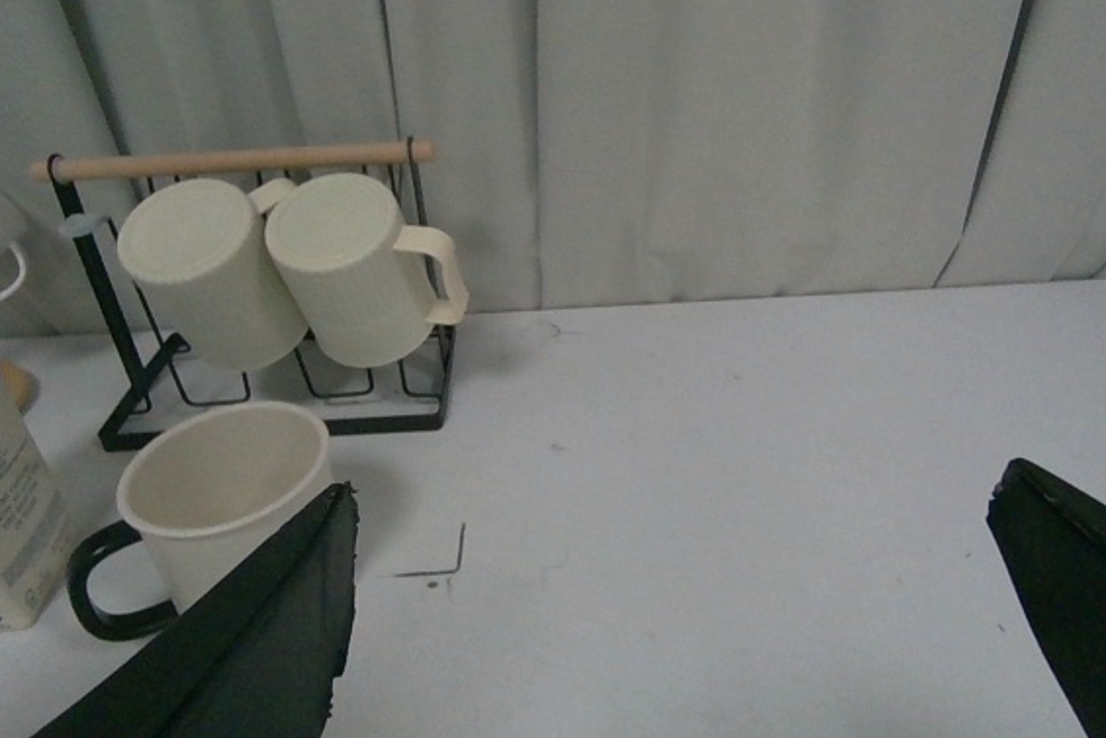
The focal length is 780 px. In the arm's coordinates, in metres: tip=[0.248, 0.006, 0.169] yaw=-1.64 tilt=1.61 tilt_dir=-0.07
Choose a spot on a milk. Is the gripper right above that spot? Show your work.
Milk: pixel (12, 523)
Spot straight below the gripper: below the image
Error right in the image ~ -0.298 m
Error up in the image ~ 0.210 m
Image right, in the arm's axes = (cos(yaw), sin(yaw)) = (cos(-1.64), sin(-1.64)) = (-0.069, -0.998)
Image up, in the arm's axes = (-sin(yaw), cos(yaw)) = (0.998, -0.069)
Move = error right * image right + error up * image up = -0.298 * (-0.069, -0.998) + 0.210 * (0.998, -0.069) = (0.230, 0.283) m
Goal = tip + move = (0.248, 0.006) + (0.230, 0.283) = (0.478, 0.289) m
Distance to move = sqrt(0.230**2 + 0.283**2) = 0.365 m
Lined up (within 0.02 m)? 0.365 >= 0.02, so no
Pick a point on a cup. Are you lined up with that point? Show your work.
Cup: pixel (216, 484)
Spot straight below the gripper: below the image
Error right in the image ~ -0.206 m
Error up in the image ~ 0.237 m
Image right, in the arm's axes = (cos(yaw), sin(yaw)) = (cos(-1.64), sin(-1.64)) = (-0.069, -0.998)
Image up, in the arm's axes = (-sin(yaw), cos(yaw)) = (0.998, -0.069)
Move = error right * image right + error up * image up = -0.206 * (-0.069, -0.998) + 0.237 * (0.998, -0.069) = (0.251, 0.189) m
Goal = tip + move = (0.248, 0.006) + (0.251, 0.189) = (0.499, 0.195) m
Distance to move = sqrt(0.251**2 + 0.189**2) = 0.314 m
Lined up (within 0.02 m)? 0.314 >= 0.02, so no
